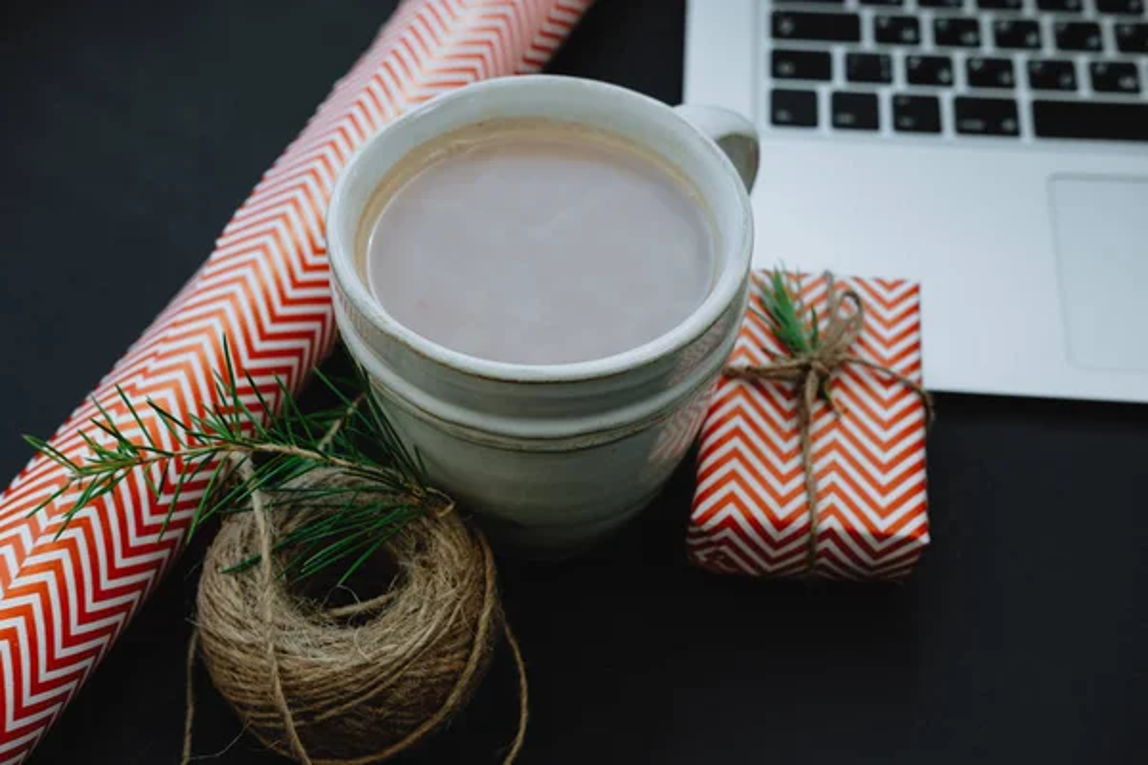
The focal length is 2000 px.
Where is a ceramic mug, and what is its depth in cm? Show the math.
Position in the image: (553, 412)
Endpoints: (507, 546), (607, 87)
Size in pixels = √((607 − 507)² + (546 − 87)²) = 470 px
Physical size ≈ 12.0 cm
Depth = focal length × physical size / size in pixels = 2000 × 12.0 / 470 = 51.1 cm
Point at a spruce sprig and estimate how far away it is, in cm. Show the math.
Position in the image: (263, 467)
Endpoints: (25, 437), (446, 498)
Size in pixels = √((446 − 25)² + (498 − 437)²) = 425 px
Physical size ≈ 11.6 cm
Depth = focal length × physical size / size in pixels = 2000 × 11.6 / 425 = 54.6 cm
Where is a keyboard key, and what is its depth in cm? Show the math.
Position in the image: (817, 27)
Endpoints: (773, 23), (860, 29)
Size in pixels = √((860 − 773)² + (29 − 23)²) = 87 px
Physical size ≈ 2.9 cm
Depth = focal length × physical size / size in pixels = 2000 × 2.9 / 87 = 66.7 cm
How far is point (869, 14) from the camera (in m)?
0.668
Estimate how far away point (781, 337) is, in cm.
59.3
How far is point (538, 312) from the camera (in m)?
0.517
